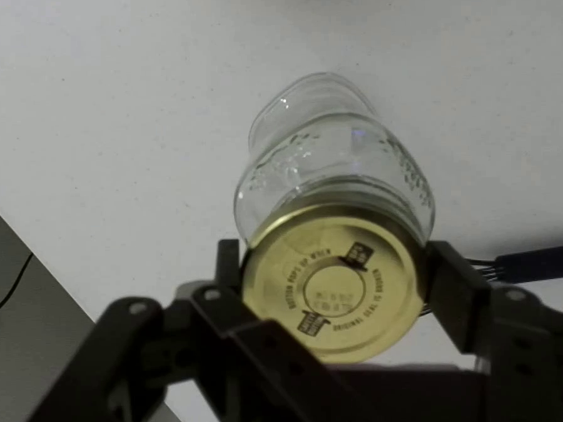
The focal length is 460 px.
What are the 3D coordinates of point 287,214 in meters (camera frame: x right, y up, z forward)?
(0.002, -0.001, 0.158)

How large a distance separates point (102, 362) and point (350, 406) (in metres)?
0.051

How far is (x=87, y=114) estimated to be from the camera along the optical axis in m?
0.322

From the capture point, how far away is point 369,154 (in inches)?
7.44

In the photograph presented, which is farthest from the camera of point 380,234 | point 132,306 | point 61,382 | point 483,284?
point 380,234

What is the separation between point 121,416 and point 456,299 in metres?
0.103

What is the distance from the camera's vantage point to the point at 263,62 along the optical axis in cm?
30.4

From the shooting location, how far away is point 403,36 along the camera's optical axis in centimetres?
29.7

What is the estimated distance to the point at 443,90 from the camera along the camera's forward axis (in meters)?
0.311

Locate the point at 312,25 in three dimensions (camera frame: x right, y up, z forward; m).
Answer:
(0.019, 0.118, 0.295)

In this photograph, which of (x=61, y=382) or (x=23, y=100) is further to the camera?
(x=23, y=100)

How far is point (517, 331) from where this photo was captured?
0.102m

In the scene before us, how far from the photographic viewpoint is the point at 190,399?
43.2 cm

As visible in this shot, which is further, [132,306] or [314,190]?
[314,190]

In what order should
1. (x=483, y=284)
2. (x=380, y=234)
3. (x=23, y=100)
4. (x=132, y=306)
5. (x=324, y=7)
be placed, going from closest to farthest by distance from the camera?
(x=132, y=306), (x=483, y=284), (x=380, y=234), (x=324, y=7), (x=23, y=100)

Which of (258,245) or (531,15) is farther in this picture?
(531,15)

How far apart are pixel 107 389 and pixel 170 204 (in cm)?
27.3

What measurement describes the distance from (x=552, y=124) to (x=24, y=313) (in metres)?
0.841

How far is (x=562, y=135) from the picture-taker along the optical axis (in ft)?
1.057

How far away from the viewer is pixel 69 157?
33.6 cm

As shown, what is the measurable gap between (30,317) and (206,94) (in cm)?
69.9

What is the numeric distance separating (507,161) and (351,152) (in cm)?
19.2

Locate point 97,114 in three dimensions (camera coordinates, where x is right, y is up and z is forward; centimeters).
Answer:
(-13.2, 6.9, 32.2)
